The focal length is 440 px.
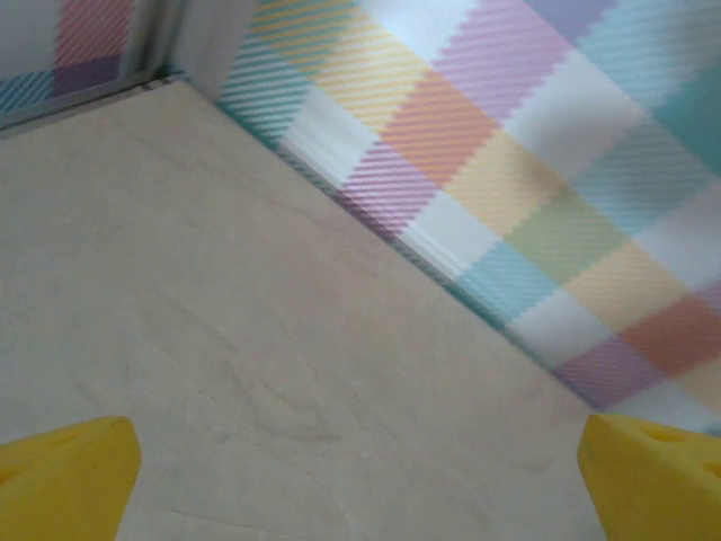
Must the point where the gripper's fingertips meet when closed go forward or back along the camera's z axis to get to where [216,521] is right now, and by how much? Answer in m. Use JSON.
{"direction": "forward", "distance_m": 0.157}

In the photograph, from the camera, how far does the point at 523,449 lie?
423 millimetres

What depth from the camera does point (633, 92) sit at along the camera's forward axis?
0.373m

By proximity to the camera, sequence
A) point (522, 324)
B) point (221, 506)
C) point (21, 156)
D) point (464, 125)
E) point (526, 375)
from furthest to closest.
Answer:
point (522, 324)
point (526, 375)
point (464, 125)
point (21, 156)
point (221, 506)

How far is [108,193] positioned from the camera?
13.45 inches

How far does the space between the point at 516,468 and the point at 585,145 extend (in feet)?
0.998

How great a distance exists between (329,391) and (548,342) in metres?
0.319

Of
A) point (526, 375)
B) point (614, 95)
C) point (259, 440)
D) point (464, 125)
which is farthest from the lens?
point (526, 375)

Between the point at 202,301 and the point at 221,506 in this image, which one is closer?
the point at 221,506

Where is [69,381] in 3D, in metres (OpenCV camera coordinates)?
(-0.164, 0.063, 0.251)

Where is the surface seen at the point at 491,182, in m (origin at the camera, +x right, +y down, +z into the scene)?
(0.141, -0.092, 0.453)

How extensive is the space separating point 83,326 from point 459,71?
1.215ft

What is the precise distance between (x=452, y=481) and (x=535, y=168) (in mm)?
299

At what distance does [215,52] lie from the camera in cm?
47.3

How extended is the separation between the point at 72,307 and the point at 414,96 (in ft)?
1.127

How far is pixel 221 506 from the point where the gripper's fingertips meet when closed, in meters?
0.207

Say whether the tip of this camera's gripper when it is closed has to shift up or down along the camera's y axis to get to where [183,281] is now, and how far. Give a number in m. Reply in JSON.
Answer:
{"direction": "up", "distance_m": 0.028}

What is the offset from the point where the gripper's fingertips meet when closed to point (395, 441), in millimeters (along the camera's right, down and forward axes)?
(32, 99, 256)

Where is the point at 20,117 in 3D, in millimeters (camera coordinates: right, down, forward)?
(-277, -128, 363)

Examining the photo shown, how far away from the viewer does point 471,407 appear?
41.8cm

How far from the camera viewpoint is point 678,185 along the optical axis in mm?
399

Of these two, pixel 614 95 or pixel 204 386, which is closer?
pixel 204 386

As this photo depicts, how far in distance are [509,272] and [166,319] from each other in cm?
36.6

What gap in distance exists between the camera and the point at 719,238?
41.2 cm

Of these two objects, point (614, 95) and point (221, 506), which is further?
point (614, 95)

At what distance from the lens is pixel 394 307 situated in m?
0.445

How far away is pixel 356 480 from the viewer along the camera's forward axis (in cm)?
31.1
